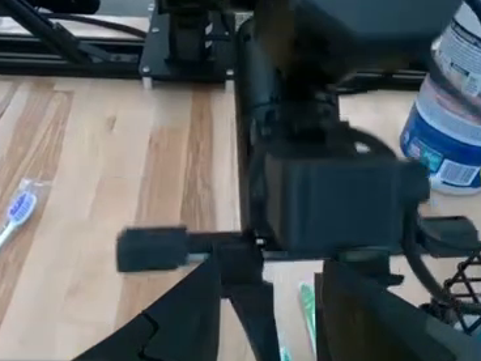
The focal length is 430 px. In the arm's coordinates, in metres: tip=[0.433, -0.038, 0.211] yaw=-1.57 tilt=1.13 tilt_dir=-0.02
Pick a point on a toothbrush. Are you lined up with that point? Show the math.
Toothbrush: pixel (24, 204)
Going straight down, the gripper lands: below the picture
Gap right in the picture ≈ -0.192 m
Gap up in the picture ≈ 0.207 m
Picture right, in the arm's axes = (cos(yaw), sin(yaw)) = (cos(-1.57), sin(-1.57)) = (0.001, -1.000)
Picture up, in the arm's axes = (-sin(yaw), cos(yaw)) = (1.000, 0.001)
Move = gap right * picture right + gap up * picture up = -0.192 * (0.001, -1.000) + 0.207 * (1.000, 0.001) = (0.207, 0.192) m
Target = tip + move = (0.433, -0.038) + (0.207, 0.192) = (0.640, 0.154) m
Distance to move = sqrt(0.207^2 + 0.192^2) = 0.282 m
Lined up (within 0.02 m)? 0.282 >= 0.02, so no
